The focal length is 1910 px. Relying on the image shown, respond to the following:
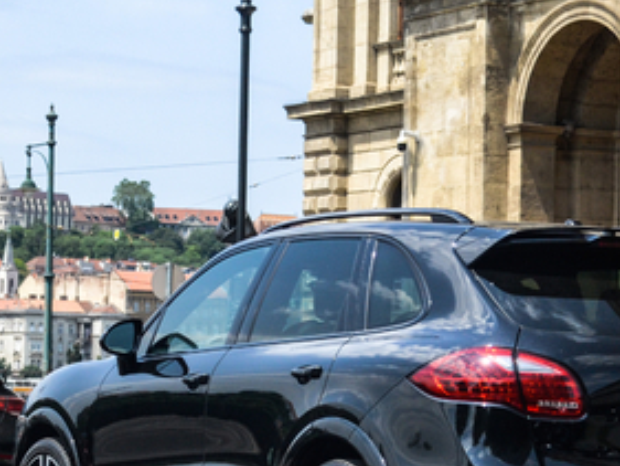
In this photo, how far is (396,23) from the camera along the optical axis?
37990 mm

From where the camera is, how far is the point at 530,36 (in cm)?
2607

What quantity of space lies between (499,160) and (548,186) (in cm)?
76

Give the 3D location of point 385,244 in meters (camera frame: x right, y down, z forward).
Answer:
(0.30, 0.04, 7.64)

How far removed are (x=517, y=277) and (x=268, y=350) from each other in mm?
1278

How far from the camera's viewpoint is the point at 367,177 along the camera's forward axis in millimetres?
36911

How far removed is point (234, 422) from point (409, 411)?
4.06ft

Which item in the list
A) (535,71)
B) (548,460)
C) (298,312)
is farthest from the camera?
(535,71)

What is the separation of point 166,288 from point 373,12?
1183 centimetres

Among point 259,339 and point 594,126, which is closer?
point 259,339

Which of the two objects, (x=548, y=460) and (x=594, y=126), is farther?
(x=594, y=126)

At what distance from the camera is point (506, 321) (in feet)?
22.4

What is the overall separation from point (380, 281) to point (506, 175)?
19.3m

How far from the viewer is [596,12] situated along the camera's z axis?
986 inches

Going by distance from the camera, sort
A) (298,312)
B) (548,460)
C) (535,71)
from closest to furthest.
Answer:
(548,460) < (298,312) < (535,71)

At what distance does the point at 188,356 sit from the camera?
8444 mm

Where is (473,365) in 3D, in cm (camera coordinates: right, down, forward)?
(57, 47, 672)

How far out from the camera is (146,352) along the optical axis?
879cm

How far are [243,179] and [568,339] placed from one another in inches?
868

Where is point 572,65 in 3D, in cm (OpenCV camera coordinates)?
(360, -230, 2639)

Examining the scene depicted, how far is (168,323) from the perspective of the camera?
885 centimetres

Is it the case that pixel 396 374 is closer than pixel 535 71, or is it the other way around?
pixel 396 374

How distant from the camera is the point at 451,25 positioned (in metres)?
27.0
